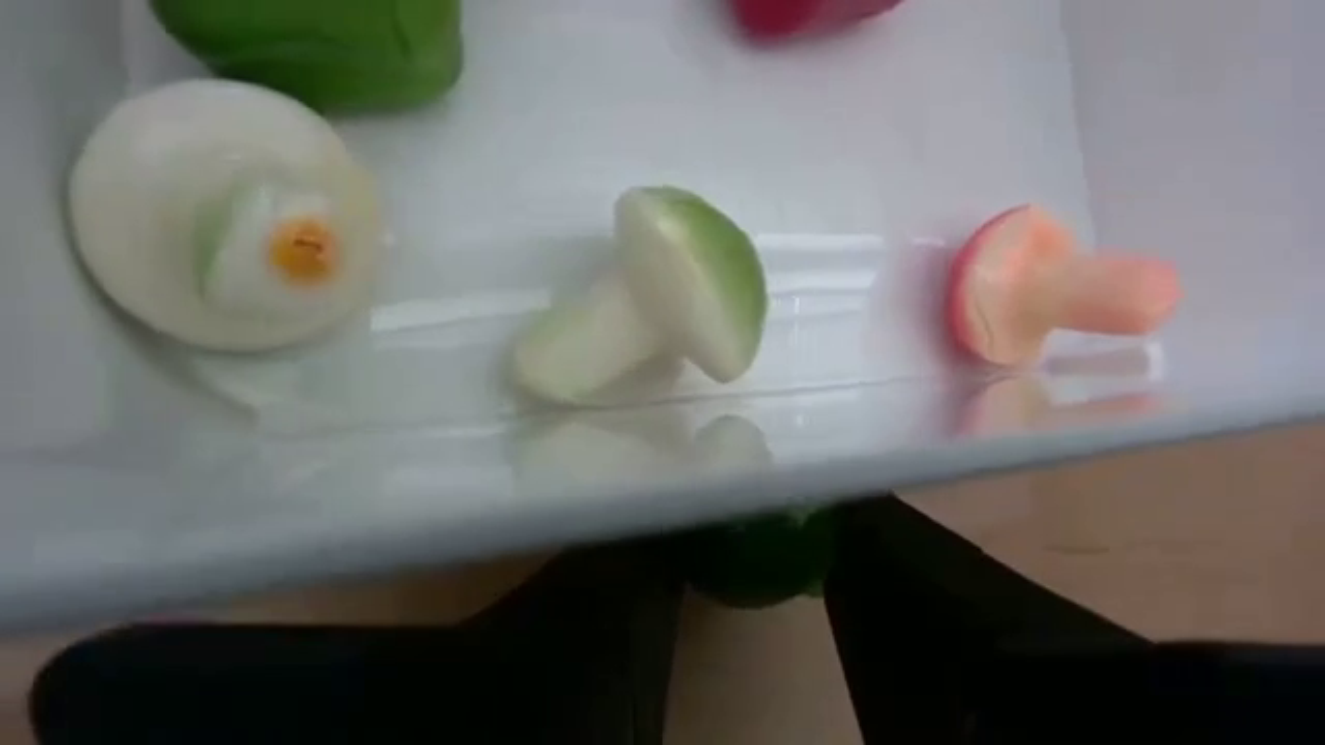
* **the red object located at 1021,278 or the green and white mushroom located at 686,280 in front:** the green and white mushroom
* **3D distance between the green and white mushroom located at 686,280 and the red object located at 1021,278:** 2.6 in
